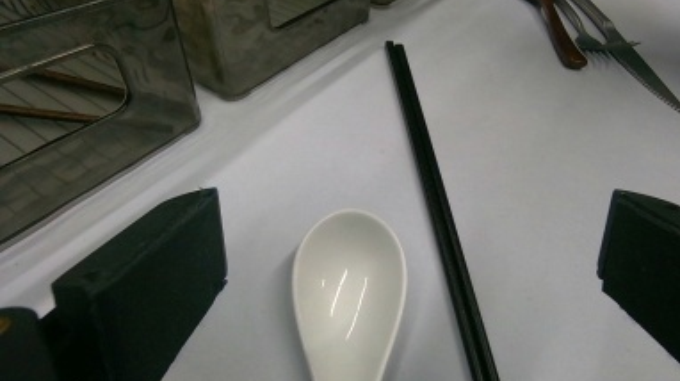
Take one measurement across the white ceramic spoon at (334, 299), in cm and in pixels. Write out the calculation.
Physical size ≈ 3.9 cm
Edges: (294, 299), (403, 299)
Size in the image = 403 - 294 = 109 px
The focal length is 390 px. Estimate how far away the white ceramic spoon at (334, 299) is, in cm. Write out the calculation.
Depth = focal length × physical size / size in the image = 390 × 3.9 / 109 = 14.0 cm
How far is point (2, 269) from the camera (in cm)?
14.6
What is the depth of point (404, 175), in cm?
20.2
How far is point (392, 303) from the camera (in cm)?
14.1
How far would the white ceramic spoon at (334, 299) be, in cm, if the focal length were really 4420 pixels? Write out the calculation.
Depth = focal length × physical size / size in the image = 4420 × 3.9 / 109 = 158.1 cm
